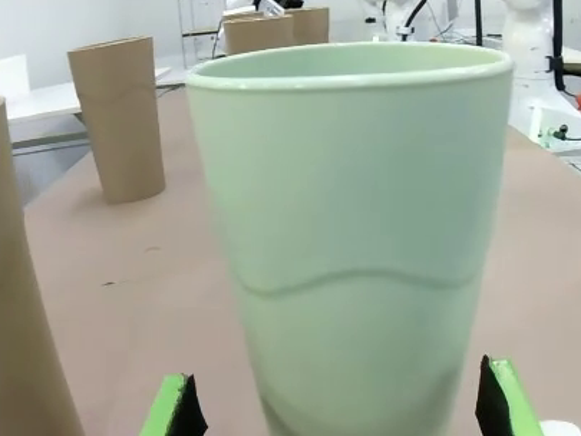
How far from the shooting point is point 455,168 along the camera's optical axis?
10.7 cm

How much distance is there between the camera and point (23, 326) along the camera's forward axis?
0.16m

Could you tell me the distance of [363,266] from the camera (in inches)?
4.45

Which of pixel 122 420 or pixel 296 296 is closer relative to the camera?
pixel 296 296

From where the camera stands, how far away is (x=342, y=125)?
0.10m

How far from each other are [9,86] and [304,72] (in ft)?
5.35

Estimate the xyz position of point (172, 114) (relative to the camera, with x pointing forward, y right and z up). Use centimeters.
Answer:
(88.7, -20.6, 18.3)

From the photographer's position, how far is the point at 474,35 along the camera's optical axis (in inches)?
109.73

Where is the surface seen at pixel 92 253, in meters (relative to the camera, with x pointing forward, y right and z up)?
(0.407, -0.163, -0.029)

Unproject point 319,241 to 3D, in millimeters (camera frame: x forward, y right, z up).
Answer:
(111, 6, -5)

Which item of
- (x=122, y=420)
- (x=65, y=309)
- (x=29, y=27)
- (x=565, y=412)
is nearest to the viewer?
(x=565, y=412)

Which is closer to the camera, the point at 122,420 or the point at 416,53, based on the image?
the point at 416,53

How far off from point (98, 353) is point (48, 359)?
111 mm

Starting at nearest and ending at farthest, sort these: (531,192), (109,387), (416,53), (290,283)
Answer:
(290,283)
(416,53)
(109,387)
(531,192)

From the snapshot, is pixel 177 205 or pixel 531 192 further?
pixel 177 205

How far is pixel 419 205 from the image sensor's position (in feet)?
0.35

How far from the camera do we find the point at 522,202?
0.43 m

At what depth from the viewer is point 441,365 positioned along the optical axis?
0.14 m

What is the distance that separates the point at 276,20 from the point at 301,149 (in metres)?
0.54

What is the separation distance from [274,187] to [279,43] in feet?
1.76

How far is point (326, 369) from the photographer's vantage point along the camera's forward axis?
130 mm

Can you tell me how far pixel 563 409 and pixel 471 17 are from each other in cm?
326.2

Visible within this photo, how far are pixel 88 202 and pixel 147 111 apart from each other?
0.381ft
